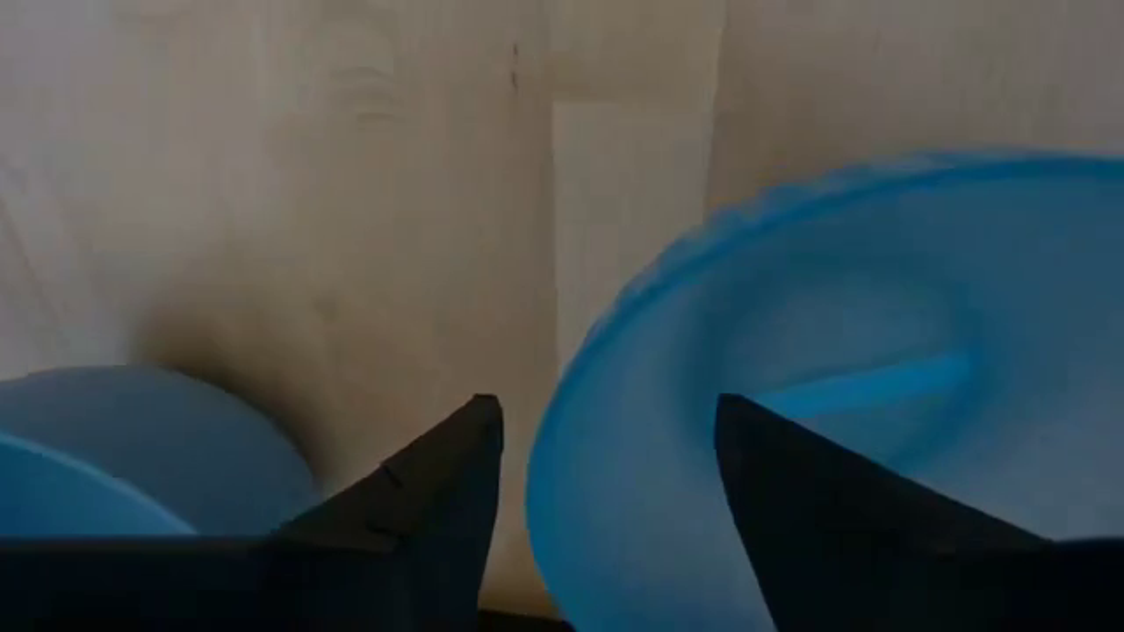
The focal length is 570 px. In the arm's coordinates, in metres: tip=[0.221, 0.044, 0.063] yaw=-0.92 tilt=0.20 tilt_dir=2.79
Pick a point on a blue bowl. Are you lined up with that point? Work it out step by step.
Blue bowl: pixel (879, 316)
Where the gripper would land: (637, 306)
Gap right in the image ≈ 0.068 m
Gap up in the image ≈ -0.005 m
Image right, in the arm's axes = (cos(yaw), sin(yaw)) = (cos(-0.92), sin(-0.92)) = (0.606, -0.796)
Image up, in the arm's axes = (-sin(yaw), cos(yaw)) = (0.796, 0.606)
Move = gap right * image right + gap up * image up = 0.068 * (0.606, -0.796) + (-0.005) * (0.796, 0.606) = (0.037, -0.057) m
New position = tip + move = (0.221, 0.044) + (0.037, -0.057) = (0.258, -0.013) m
Length of the move = sqrt(0.037^2 + (-0.057)^2) = 0.068 m
Lined up (within 0.02 m)? 0.068 >= 0.02, so no
